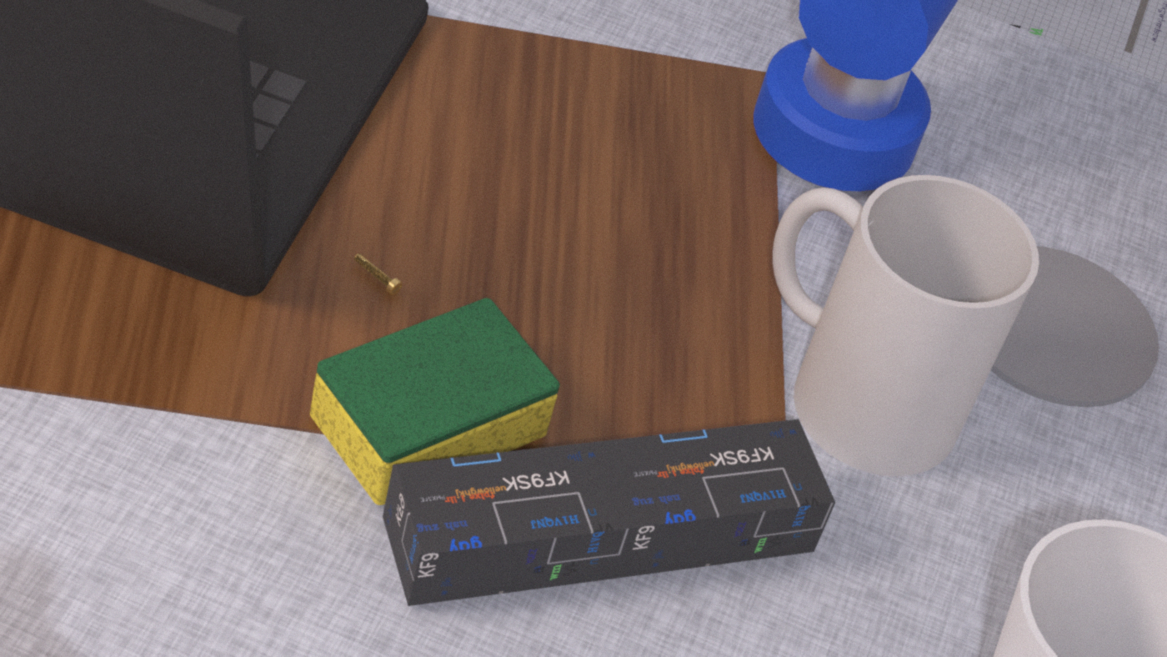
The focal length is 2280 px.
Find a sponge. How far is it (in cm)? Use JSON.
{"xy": [433, 394], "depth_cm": 93.7}
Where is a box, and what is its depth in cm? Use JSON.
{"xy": [603, 510], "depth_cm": 91.1}
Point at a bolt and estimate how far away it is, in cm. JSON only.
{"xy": [382, 277], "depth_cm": 101.7}
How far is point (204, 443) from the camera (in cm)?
94.5
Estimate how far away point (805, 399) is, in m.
1.008
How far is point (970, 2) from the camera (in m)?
2.334
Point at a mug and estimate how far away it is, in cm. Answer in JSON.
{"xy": [899, 338], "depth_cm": 94.3}
